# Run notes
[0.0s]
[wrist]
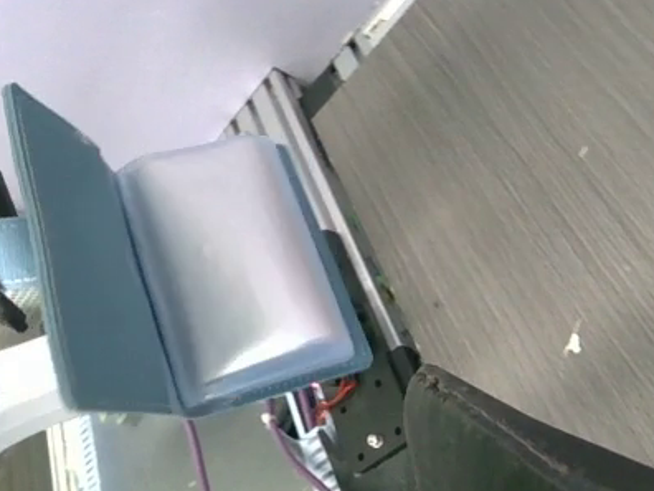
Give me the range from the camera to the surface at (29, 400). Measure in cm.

44.3 cm

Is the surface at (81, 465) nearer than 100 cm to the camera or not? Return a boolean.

true

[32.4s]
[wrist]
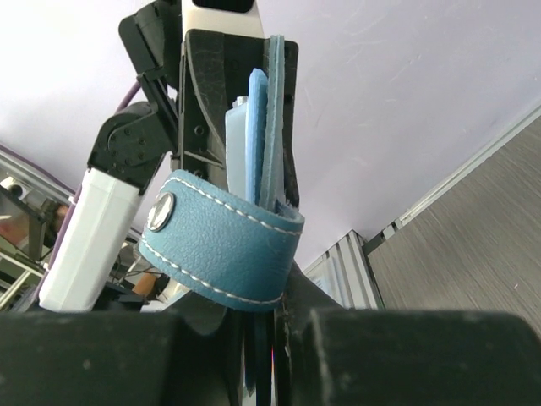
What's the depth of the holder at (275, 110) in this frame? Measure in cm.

10.0 cm

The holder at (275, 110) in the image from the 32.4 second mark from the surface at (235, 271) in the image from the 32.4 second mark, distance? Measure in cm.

4.5 cm

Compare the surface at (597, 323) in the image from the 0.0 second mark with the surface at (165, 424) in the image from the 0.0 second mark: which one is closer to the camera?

the surface at (597, 323) in the image from the 0.0 second mark

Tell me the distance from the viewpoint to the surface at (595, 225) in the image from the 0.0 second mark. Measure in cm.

46.6 cm

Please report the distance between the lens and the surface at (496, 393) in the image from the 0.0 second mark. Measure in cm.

48.4 cm

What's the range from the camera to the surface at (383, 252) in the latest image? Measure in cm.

64.5 cm

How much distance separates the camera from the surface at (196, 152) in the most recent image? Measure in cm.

23.6 cm

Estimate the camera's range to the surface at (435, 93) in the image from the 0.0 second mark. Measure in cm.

58.4 cm

